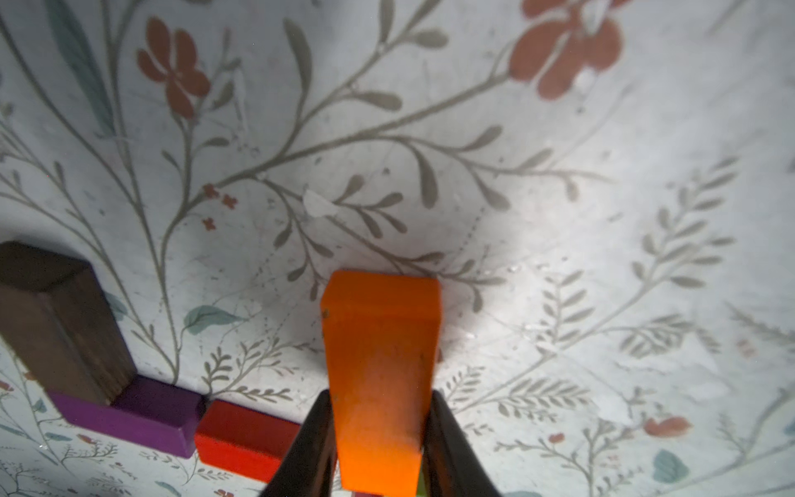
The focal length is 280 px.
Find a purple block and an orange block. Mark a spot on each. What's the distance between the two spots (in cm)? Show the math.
Purple block: at (153, 416), depth ≈ 11.5 cm
Orange block: at (382, 313), depth ≈ 6.7 cm
Gap across the image ≈ 10.9 cm
Depth gap = 11.5 - 6.7 = 4.8 cm
Distance = √(gap across the image² + depth gap²) = √(10.9² + 4.8²) = 11.9 cm
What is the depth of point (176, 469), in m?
0.18
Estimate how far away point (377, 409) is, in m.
0.08
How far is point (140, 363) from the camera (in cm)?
12.1
